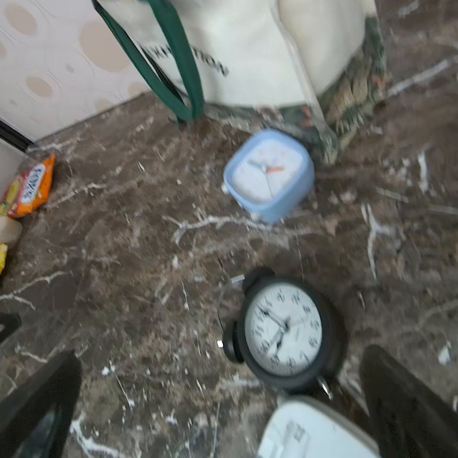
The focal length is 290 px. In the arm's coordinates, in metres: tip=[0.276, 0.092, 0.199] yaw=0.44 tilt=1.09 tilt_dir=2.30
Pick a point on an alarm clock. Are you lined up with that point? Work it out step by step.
Alarm clock: at (270, 171)
Spot straight below the gripper: (321, 379)
Offset right in the image ≈ -0.025 m
Offset up in the image ≈ 0.191 m
Image right, in the arm's axes = (cos(yaw), sin(yaw)) = (cos(0.44), sin(0.44)) = (0.905, 0.426)
Image up, in the arm's axes = (-sin(yaw), cos(yaw)) = (-0.426, 0.905)
Move = offset right · image right + offset up · image up = -0.025 · (0.905, 0.426) + 0.191 · (-0.426, 0.905) = (-0.104, 0.162) m
New position = tip + move = (0.276, 0.092) + (-0.104, 0.162) = (0.172, 0.254) m
Distance to move = √((-0.104)² + 0.162²) = 0.193 m
Lined up (within 0.02 m)? 0.193 ≥ 0.02, so no
